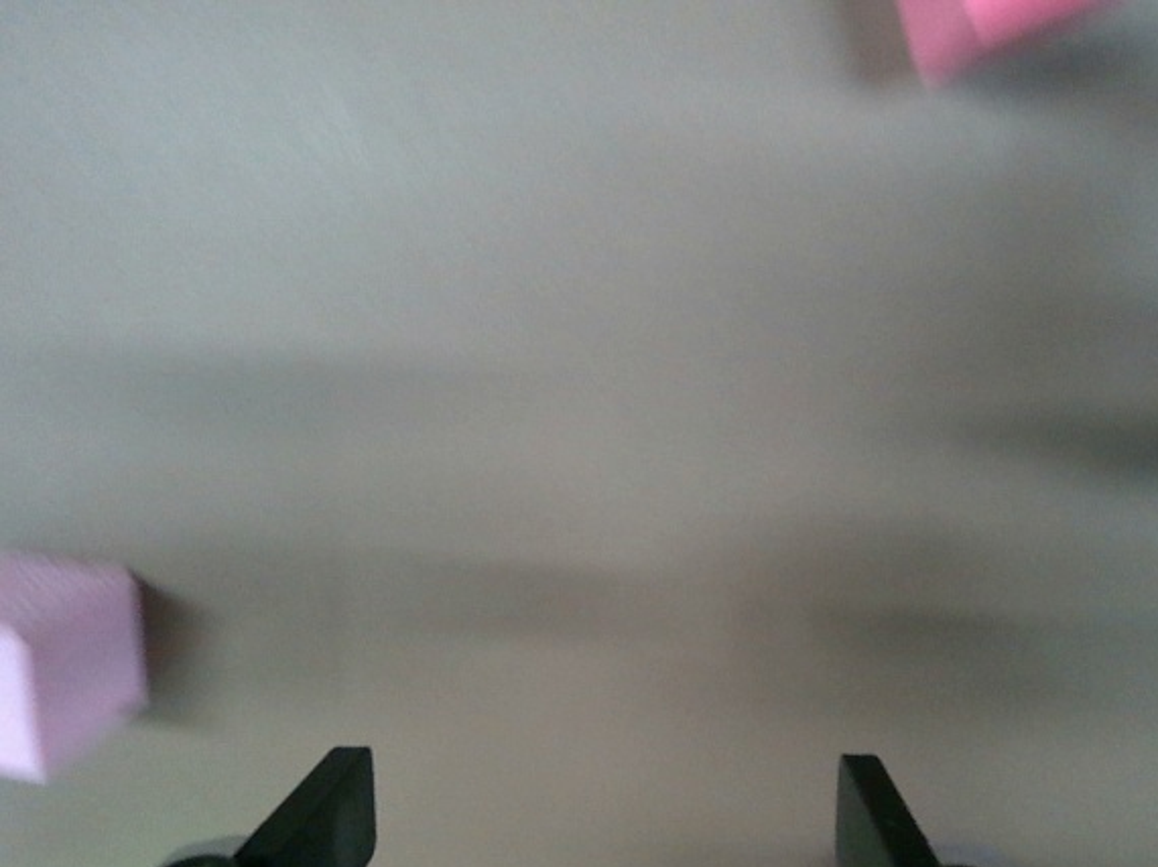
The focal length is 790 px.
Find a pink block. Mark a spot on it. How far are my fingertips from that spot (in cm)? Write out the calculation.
Where the fingertips would meet: pixel (607, 793), depth ~ 16.4 cm
Pink block: pixel (61, 660), depth ~ 30.6 cm
Forward = object depth - fingertip depth = 30.6 - 16.4 = 14.2 cm
Right of the fingertips ~ -22.3 cm
Down from the fingertips ~ 0.3 cm
Distance = sqrt(forward**2 + right**2 + down**2) = sqrt(14.2**2 + (-22.3)**2 + 0.3**2) = 26.4 cm
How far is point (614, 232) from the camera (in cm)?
29.0
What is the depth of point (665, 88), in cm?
27.6
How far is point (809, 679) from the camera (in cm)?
33.4
